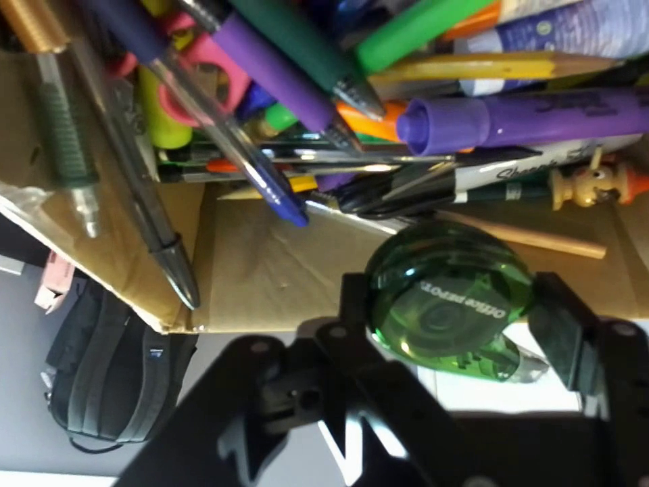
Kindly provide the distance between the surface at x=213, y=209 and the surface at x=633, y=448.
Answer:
They're about 20.1 cm apart.
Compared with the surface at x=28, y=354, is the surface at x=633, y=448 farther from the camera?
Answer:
no
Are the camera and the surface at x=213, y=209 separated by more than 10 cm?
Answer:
yes
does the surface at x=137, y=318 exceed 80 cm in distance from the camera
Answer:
yes
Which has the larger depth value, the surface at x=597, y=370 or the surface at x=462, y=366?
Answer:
The surface at x=462, y=366 sits farther back.
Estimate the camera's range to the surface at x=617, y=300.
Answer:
20.6 cm from the camera.
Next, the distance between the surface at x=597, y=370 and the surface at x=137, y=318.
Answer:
Straight line: 140.5 cm.
